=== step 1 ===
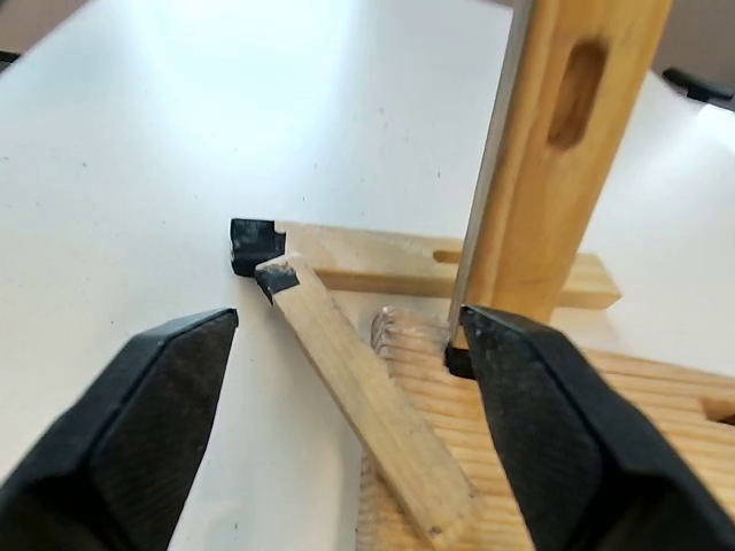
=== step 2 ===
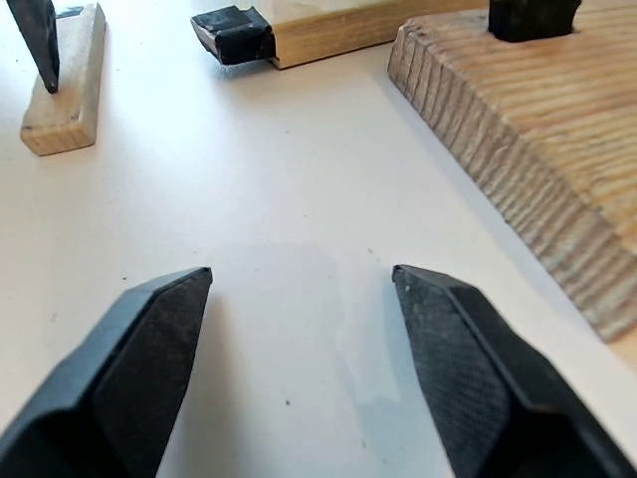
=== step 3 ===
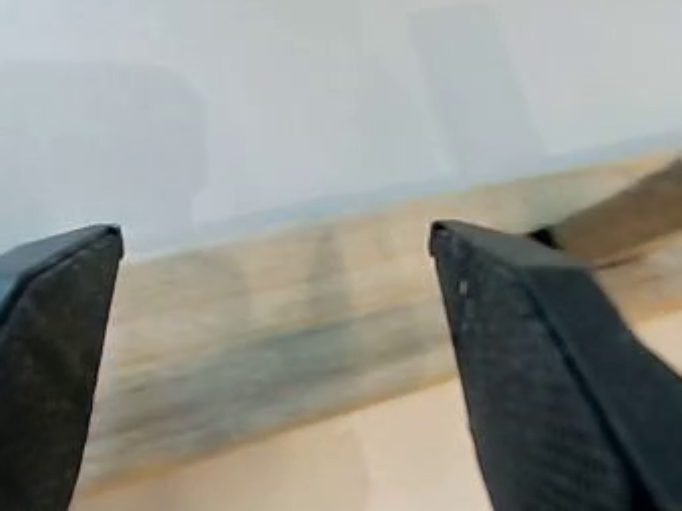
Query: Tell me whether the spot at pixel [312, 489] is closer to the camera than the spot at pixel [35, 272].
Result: No
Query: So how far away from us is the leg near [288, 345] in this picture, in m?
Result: About 0.120 metres
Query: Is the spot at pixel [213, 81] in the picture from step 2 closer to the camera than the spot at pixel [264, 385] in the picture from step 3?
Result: No
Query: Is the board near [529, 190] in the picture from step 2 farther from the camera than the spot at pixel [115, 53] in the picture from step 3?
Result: No
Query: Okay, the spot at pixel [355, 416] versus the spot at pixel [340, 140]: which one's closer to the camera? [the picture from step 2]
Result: The spot at pixel [355, 416]
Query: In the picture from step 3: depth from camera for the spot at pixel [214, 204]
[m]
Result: About 0.126 metres
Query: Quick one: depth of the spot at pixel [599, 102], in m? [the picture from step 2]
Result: About 0.099 metres
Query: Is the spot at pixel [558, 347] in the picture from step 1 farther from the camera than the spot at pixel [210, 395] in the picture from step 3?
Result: No
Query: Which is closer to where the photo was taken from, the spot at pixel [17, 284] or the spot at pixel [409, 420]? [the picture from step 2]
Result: The spot at pixel [409, 420]
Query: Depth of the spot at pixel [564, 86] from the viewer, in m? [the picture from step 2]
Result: About 0.104 metres
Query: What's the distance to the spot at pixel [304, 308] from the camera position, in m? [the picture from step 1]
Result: About 0.165 metres
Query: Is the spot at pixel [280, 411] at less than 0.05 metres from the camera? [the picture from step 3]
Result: No
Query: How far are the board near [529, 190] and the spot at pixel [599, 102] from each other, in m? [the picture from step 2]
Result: About 0.042 metres
